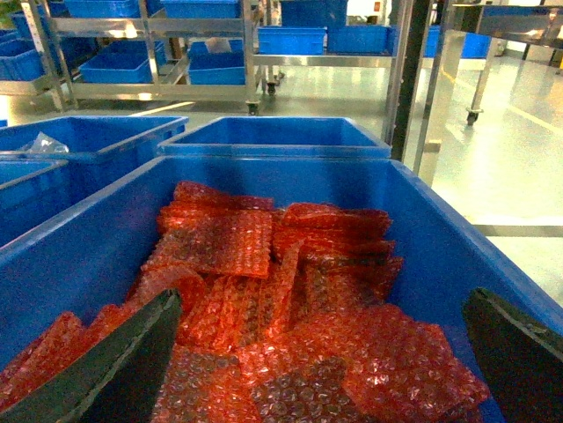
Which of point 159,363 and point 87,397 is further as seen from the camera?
point 159,363

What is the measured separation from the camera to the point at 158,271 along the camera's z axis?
357mm

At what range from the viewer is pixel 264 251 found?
0.390 meters

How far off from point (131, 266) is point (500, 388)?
379 mm

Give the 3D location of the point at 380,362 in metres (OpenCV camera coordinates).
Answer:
(0.062, 0.097, 0.236)

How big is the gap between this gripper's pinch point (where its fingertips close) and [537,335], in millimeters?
53

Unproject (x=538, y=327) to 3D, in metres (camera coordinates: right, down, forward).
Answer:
(0.058, 0.025, 0.082)

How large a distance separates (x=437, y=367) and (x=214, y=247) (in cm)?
26.0

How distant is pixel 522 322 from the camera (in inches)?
3.36

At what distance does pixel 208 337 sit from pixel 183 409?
0.227 ft

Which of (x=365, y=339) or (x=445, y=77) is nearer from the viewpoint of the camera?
(x=365, y=339)

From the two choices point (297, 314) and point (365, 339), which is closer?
point (365, 339)

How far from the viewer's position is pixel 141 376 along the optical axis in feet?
0.256

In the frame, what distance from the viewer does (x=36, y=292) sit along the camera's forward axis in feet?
0.834

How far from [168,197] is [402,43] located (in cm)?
54.0

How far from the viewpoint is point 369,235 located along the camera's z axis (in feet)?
1.455

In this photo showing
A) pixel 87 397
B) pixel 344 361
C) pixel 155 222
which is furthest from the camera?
pixel 155 222

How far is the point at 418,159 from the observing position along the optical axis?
798mm

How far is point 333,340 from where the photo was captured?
0.846ft

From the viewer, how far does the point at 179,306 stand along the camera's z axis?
0.100 meters

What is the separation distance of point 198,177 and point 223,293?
0.241 meters

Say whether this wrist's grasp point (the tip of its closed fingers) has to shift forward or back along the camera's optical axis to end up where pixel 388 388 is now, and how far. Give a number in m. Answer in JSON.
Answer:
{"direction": "forward", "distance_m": 0.119}

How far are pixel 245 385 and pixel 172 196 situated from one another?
1.135 feet

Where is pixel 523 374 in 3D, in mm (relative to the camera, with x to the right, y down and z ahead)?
(53, 35, 79)

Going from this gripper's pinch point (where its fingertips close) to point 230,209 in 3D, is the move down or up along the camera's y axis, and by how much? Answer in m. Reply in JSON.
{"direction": "up", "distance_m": 0.035}

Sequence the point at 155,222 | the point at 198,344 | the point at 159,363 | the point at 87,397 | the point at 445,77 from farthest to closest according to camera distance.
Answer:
1. the point at 445,77
2. the point at 155,222
3. the point at 198,344
4. the point at 159,363
5. the point at 87,397

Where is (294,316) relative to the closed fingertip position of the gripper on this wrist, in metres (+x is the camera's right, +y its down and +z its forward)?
(-0.003, 0.067, 0.222)
